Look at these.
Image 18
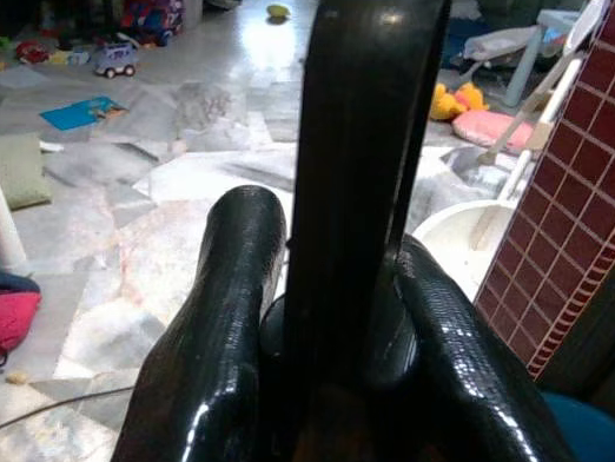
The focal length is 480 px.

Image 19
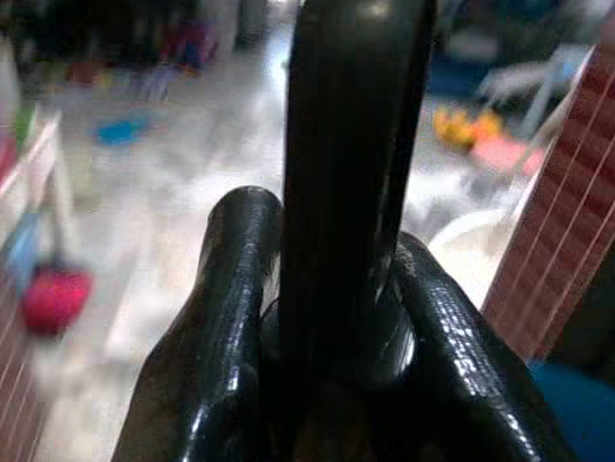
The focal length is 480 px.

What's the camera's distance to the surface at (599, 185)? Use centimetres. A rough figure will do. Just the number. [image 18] 61
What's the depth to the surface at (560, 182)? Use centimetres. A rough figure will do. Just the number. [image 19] 79
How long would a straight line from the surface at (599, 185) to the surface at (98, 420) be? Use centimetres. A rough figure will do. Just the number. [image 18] 90
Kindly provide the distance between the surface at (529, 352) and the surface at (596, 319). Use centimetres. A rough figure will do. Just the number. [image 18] 11
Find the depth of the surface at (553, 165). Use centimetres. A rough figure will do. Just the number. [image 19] 80
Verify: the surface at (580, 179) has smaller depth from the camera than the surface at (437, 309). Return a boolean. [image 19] false
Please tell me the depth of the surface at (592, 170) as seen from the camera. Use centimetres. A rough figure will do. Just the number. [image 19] 73
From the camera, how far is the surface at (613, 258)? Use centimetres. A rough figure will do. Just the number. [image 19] 73
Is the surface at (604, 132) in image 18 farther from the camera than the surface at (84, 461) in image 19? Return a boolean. false
